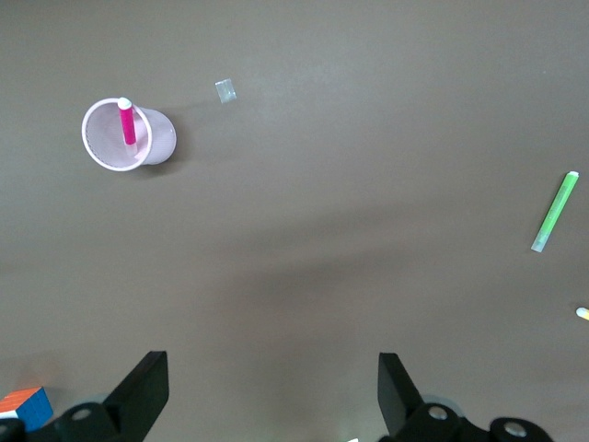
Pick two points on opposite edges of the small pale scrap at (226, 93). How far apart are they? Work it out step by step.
Real span ≈ 3.2 cm
Edge pixels: (222, 80), (229, 101)
Span in pixels = √((229 - 222)² + (101 - 80)²) = 22 px
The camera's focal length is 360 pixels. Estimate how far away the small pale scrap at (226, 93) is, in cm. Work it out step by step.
Depth = focal length · real span / span in pixels = 360 · 3.2 / 22 = 52.4 cm
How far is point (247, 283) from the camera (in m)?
0.594
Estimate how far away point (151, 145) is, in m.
0.456
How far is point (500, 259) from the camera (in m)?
0.575
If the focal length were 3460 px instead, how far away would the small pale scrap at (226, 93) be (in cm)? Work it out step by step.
Depth = focal length · real span / span in pixels = 3460 · 3.2 / 22 = 503.3 cm
